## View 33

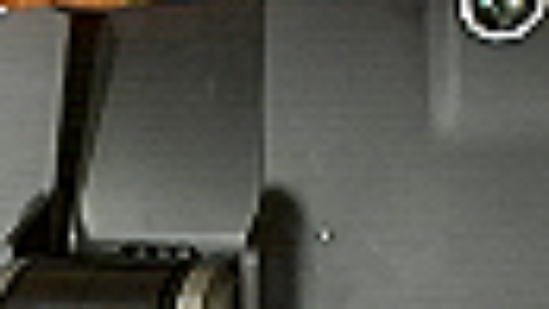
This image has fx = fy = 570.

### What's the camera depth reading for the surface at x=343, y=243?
around 40.0 cm

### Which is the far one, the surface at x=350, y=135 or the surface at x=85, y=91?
the surface at x=85, y=91

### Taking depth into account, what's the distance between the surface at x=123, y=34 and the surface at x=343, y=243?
around 29.4 cm

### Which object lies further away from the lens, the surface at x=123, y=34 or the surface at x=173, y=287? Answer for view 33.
the surface at x=123, y=34

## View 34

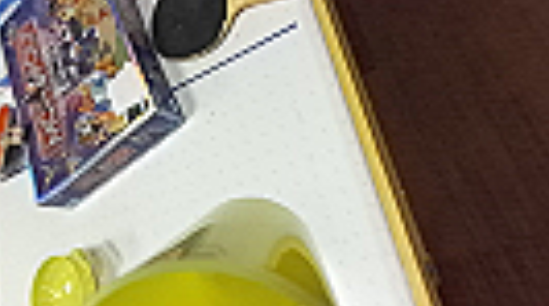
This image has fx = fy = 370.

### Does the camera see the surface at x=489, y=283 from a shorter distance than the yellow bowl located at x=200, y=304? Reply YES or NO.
NO

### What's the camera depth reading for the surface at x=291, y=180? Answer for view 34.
around 45.5 cm

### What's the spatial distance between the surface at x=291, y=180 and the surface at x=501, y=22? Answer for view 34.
around 96.8 cm

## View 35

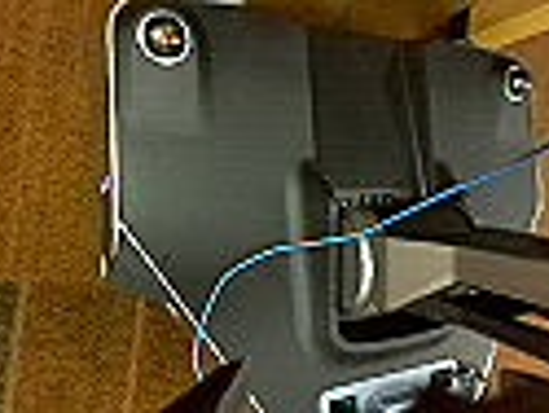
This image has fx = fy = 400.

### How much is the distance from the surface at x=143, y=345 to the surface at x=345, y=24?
around 73.5 cm

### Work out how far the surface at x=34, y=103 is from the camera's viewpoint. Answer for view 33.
around 51.5 cm

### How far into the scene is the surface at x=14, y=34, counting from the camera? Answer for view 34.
around 67.5 cm

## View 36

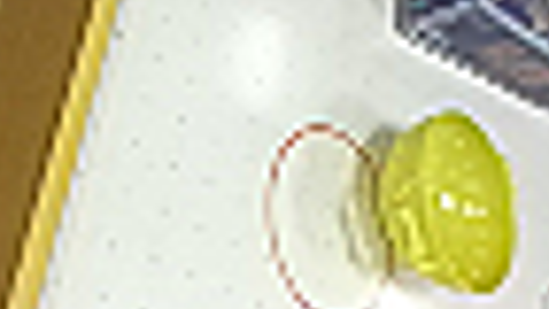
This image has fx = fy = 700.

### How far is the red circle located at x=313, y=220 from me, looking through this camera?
around 44.4 cm

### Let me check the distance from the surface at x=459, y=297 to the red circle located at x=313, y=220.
around 18.2 cm

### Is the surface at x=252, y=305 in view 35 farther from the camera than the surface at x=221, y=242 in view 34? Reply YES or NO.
YES

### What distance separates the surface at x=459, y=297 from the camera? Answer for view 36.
around 56.5 cm

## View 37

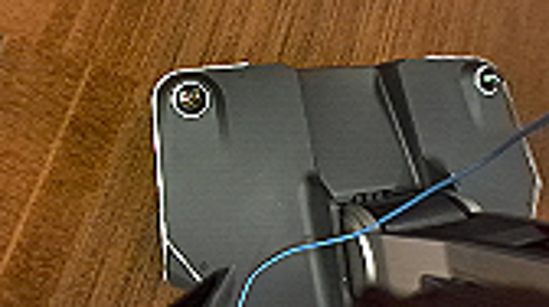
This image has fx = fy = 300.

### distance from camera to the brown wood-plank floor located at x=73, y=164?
around 64.9 cm

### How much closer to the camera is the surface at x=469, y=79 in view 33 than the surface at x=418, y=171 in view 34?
70.3 cm

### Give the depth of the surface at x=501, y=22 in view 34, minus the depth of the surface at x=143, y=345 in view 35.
36.1 cm

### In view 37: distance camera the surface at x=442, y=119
around 52.3 cm

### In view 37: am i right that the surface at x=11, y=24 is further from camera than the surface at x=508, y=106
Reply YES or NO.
YES

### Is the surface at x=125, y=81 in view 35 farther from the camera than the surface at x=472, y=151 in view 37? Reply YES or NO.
NO

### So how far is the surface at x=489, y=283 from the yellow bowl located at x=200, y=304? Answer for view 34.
around 105.0 cm

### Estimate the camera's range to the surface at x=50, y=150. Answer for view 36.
around 29.1 cm

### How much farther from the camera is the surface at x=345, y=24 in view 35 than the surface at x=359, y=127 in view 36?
32.2 cm

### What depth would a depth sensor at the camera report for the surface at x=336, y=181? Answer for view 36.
around 46.8 cm

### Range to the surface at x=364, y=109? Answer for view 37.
around 52.6 cm

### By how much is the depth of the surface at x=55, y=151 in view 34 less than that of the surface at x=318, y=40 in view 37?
24.3 cm

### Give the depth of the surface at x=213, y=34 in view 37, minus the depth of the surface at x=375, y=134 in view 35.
18.9 cm

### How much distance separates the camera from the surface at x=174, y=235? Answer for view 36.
around 35.8 cm

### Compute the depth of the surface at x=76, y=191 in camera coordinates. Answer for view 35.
around 66.9 cm

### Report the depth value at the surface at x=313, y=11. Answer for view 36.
around 48.5 cm

